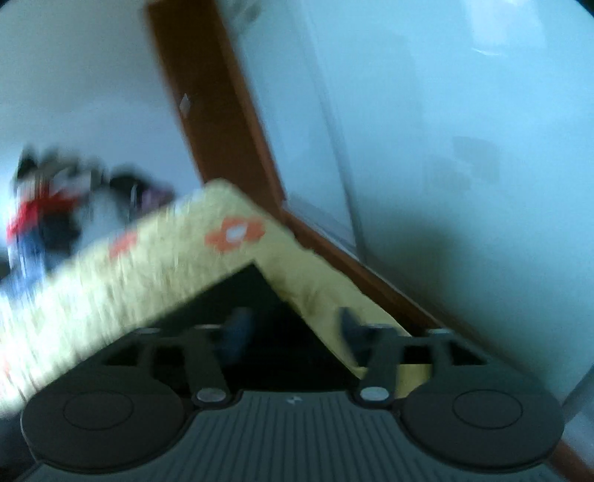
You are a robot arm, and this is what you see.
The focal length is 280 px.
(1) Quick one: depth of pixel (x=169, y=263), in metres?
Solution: Approx. 0.402 metres.
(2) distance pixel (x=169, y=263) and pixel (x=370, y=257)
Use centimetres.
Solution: Approx. 61.1 centimetres.
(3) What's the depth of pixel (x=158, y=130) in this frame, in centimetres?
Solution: Approx. 202.5 centimetres.
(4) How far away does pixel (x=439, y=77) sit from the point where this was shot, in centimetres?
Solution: Approx. 30.3 centimetres.
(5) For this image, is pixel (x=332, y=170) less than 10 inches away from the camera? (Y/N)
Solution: N.
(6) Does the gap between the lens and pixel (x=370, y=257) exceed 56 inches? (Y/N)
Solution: N.
